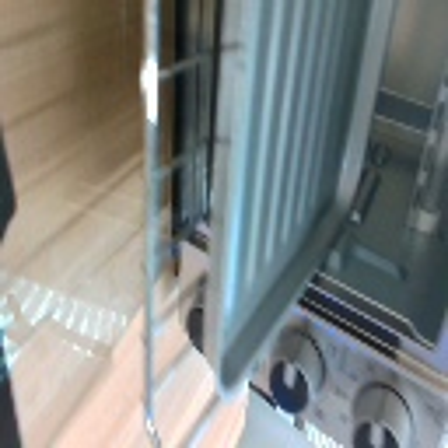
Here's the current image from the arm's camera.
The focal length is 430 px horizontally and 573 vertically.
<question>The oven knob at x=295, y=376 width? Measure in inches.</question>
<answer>1.4 inches</answer>
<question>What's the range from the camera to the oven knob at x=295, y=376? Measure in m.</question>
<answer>0.285 metres</answer>
